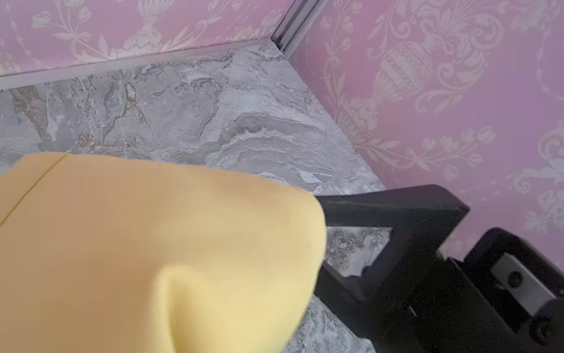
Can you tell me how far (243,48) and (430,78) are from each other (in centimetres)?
29.9

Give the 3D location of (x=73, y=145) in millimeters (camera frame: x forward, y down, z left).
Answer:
(475, -34, 245)

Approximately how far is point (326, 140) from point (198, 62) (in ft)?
0.78

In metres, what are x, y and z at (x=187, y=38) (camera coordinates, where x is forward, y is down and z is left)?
(0.680, -0.204, 0.154)

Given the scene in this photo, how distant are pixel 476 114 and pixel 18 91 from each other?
2.076 feet

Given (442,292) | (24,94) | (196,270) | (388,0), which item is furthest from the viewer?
(388,0)

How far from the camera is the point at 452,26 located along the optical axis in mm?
696

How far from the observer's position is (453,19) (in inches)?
27.31

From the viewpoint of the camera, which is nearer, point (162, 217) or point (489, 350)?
point (162, 217)

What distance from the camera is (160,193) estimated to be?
0.09 m

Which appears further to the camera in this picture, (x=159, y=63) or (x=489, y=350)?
(x=159, y=63)

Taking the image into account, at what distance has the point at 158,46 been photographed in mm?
651

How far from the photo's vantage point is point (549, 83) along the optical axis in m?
0.64

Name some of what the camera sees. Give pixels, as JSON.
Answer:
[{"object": "cloth", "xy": [70, 341]}]

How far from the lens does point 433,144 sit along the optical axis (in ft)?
2.48

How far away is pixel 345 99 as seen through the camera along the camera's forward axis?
0.84 meters

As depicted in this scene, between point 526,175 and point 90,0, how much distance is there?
62.6 centimetres

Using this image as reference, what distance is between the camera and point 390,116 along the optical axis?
788 mm
